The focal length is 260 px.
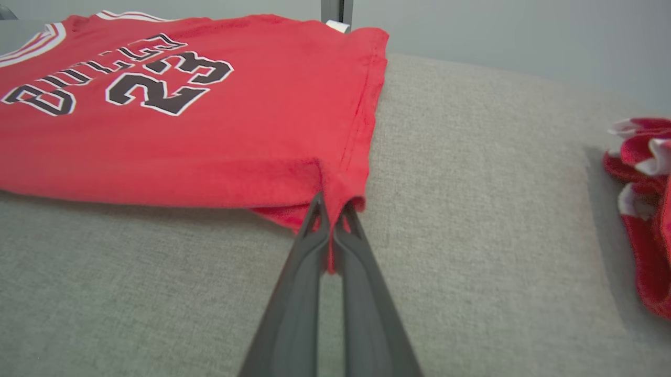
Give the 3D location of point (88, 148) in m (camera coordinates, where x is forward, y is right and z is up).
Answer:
(0.170, -0.169, 0.025)

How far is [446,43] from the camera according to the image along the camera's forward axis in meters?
0.505

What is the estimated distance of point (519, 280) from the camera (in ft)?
0.446

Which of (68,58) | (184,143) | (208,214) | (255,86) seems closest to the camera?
(208,214)

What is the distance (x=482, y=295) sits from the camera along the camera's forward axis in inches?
5.15

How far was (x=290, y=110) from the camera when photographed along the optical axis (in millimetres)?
194

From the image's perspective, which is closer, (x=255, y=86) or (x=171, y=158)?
(x=171, y=158)

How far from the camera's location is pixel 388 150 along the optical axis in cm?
18.5

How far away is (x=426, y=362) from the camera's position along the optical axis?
11.4cm

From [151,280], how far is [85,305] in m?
0.033

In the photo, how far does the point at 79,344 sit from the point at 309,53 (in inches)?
10.51

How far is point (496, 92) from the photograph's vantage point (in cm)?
24.1

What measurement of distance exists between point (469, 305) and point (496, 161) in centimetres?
10.8

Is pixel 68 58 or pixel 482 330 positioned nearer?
pixel 482 330

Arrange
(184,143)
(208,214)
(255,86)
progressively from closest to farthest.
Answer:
(208,214)
(184,143)
(255,86)

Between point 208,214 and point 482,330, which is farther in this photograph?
point 208,214

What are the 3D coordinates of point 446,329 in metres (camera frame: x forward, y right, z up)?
(0.122, 0.054, -0.070)

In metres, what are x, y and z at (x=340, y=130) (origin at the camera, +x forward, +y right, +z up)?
(0.180, 0.004, 0.039)

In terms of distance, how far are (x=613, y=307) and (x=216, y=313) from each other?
20.9 centimetres

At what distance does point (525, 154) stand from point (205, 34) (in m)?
0.327

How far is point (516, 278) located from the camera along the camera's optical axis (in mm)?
137

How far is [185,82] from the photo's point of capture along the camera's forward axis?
0.218 meters

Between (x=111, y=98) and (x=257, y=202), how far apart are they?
16.8cm
